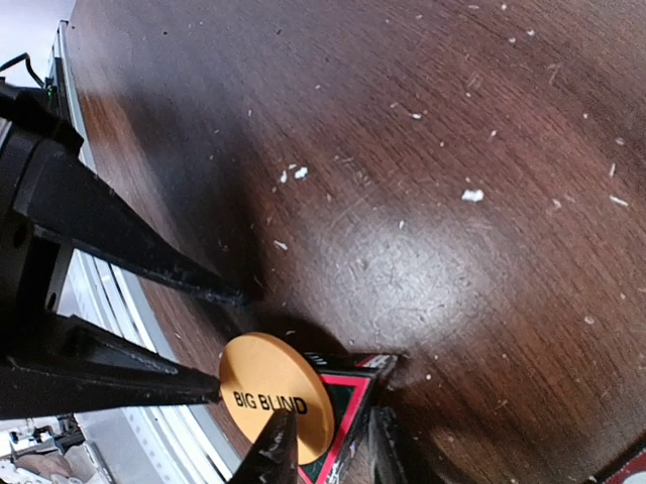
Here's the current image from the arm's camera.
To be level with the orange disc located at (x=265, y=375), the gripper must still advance 1.1cm.
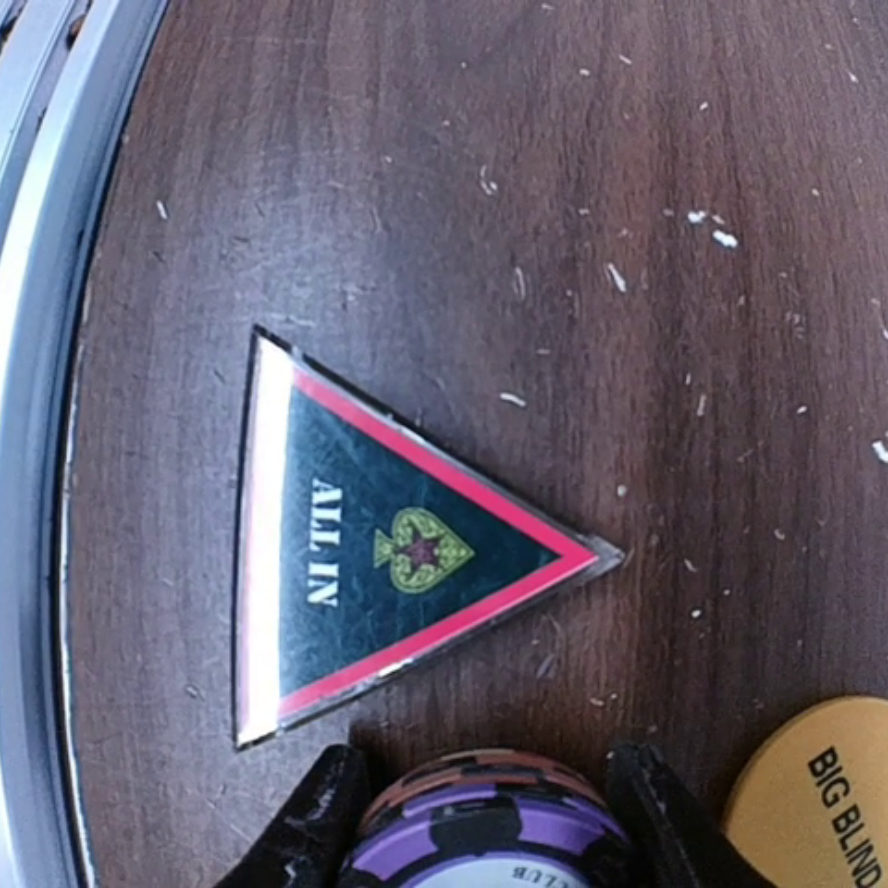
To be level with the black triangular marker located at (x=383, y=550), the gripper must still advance 1.3cm.
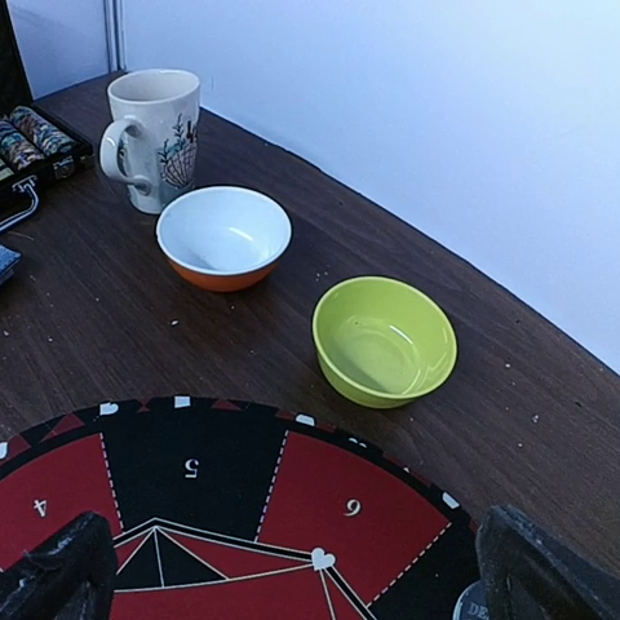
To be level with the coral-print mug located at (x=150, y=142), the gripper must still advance 35.1cm.
